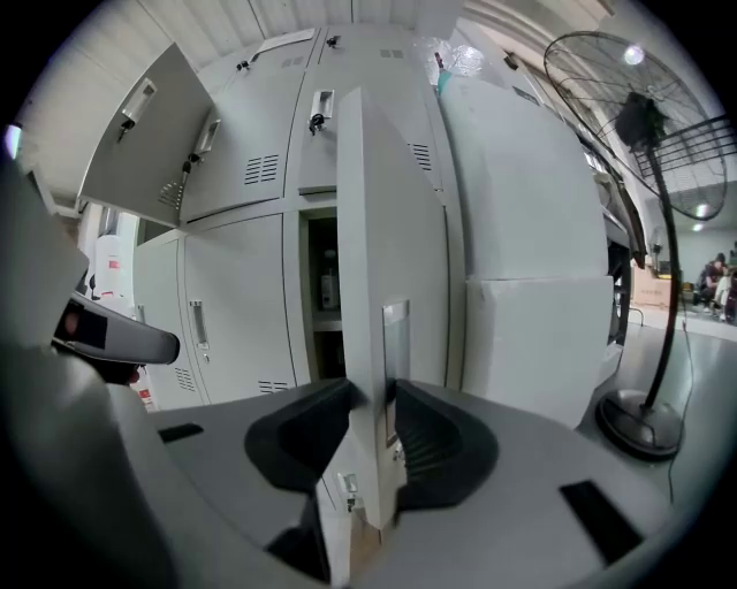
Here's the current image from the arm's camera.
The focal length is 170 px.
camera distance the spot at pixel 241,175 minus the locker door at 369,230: 159 mm
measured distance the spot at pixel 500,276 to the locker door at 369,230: 262 mm
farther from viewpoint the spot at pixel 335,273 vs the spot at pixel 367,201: The spot at pixel 335,273
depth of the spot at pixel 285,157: 259 mm
